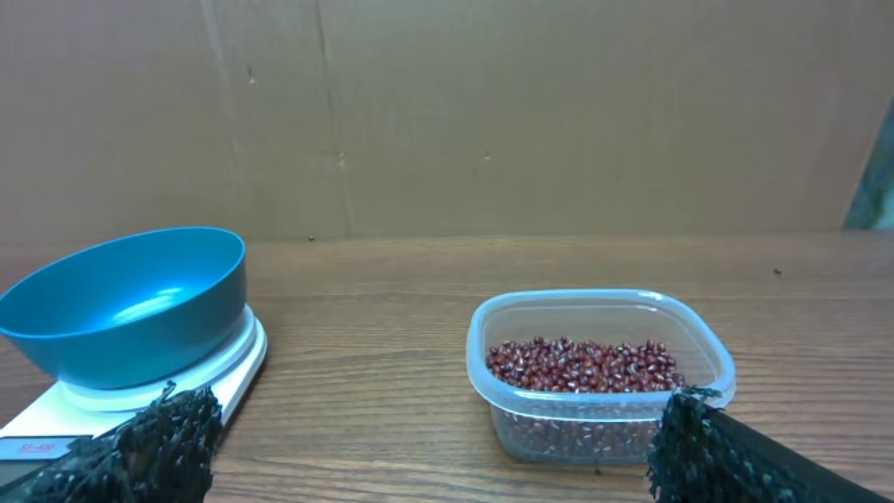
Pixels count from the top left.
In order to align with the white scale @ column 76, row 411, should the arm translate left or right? left
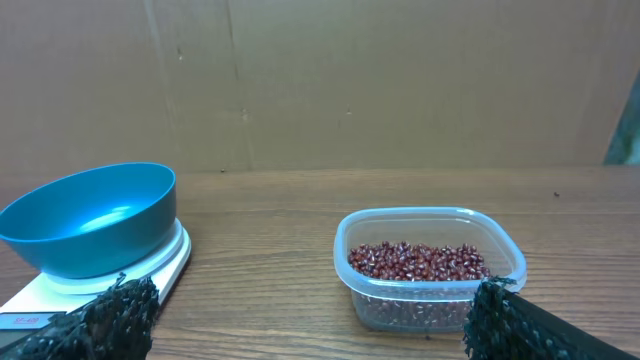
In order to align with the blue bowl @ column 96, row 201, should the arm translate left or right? left
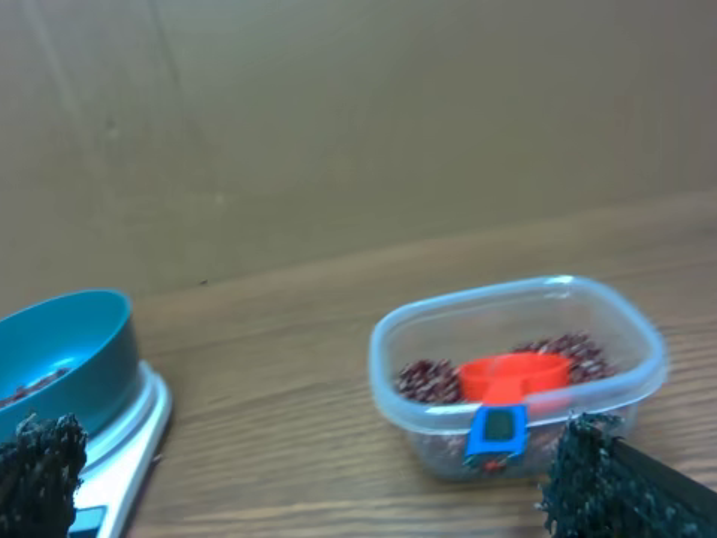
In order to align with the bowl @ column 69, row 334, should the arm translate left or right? left
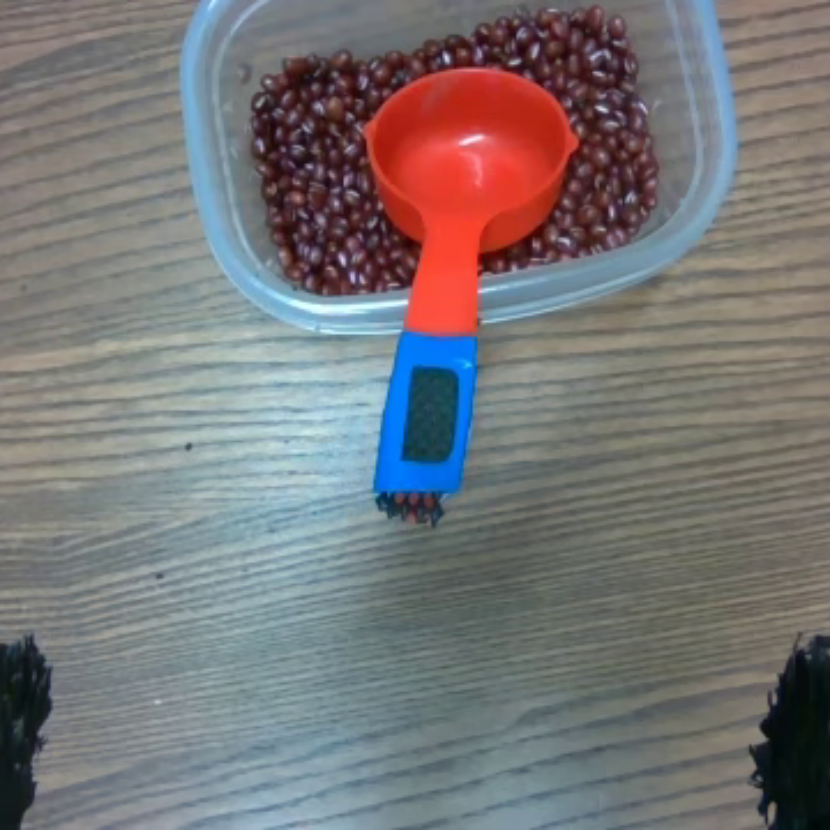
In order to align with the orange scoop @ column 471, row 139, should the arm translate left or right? right
